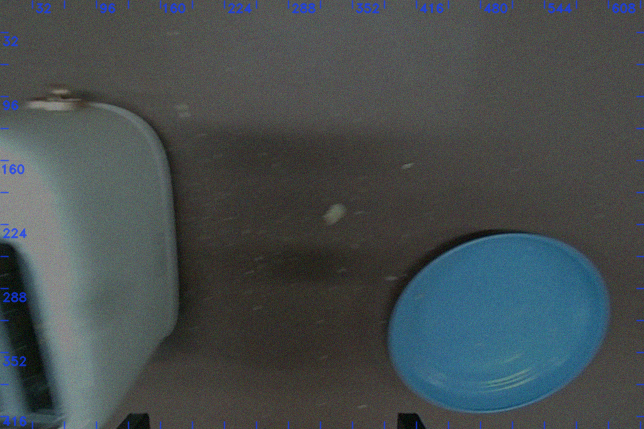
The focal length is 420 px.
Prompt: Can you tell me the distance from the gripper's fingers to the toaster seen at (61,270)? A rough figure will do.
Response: ~16 cm

